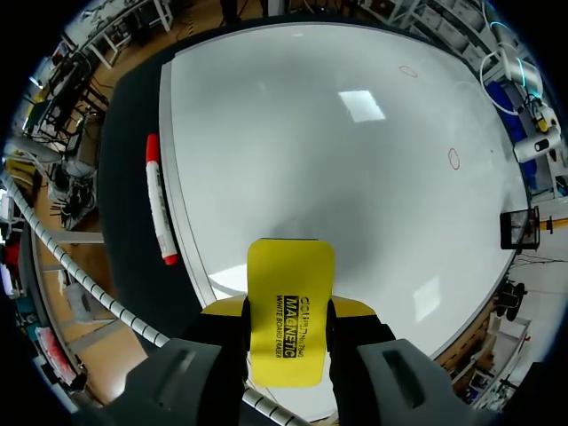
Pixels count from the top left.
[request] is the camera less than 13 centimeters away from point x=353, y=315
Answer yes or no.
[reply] yes
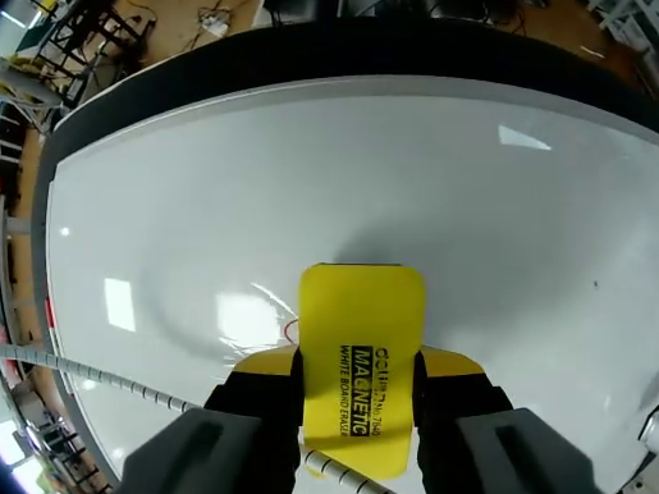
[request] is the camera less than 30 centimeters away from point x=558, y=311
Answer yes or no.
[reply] yes
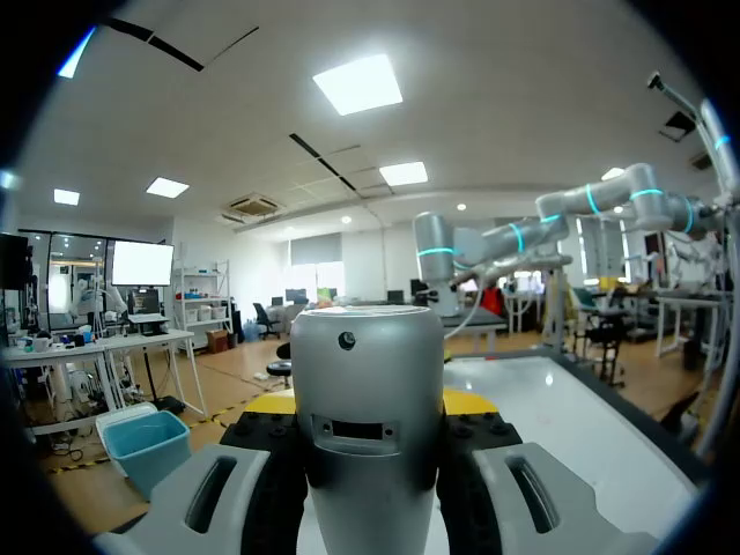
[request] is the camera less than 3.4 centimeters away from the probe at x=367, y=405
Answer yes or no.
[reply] no
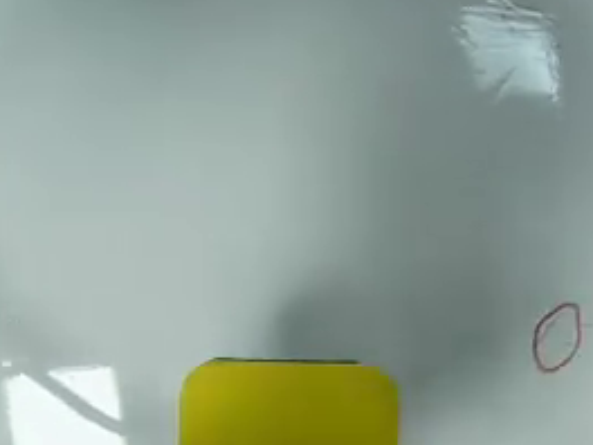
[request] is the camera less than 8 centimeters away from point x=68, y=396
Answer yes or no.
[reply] no
